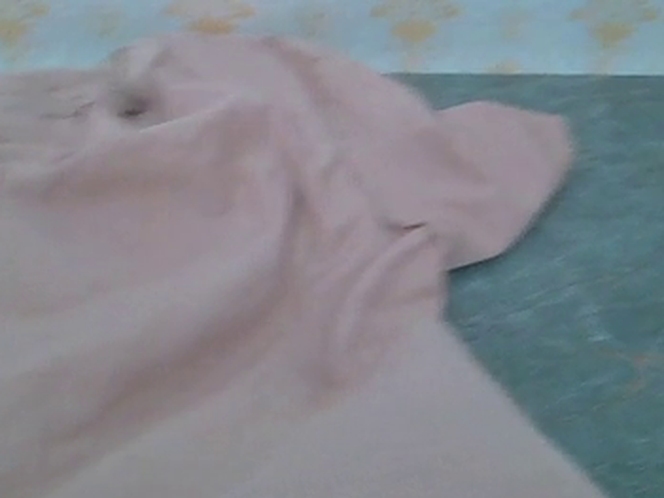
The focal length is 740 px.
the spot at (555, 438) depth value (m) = 0.302
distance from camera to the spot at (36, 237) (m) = 0.373
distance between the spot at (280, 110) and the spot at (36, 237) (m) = 0.163
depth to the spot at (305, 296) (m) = 0.350
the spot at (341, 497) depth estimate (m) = 0.272
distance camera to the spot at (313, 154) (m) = 0.427
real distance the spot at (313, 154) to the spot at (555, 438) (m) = 0.209
